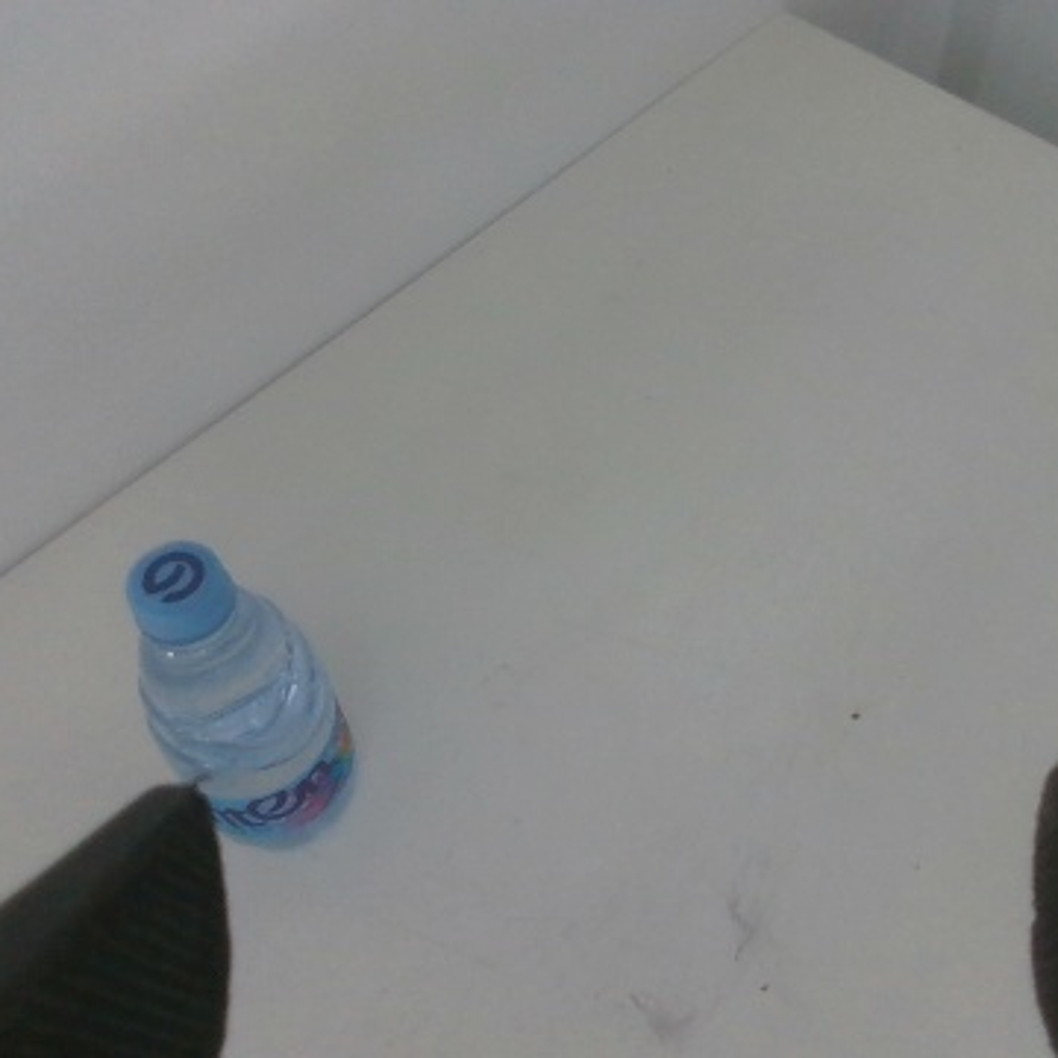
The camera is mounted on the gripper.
**In the real world, how wide is the bottle?**
2.4 inches or so.

**How far into the scene is the bottle, counting from the camera?**
18.7 inches or so.

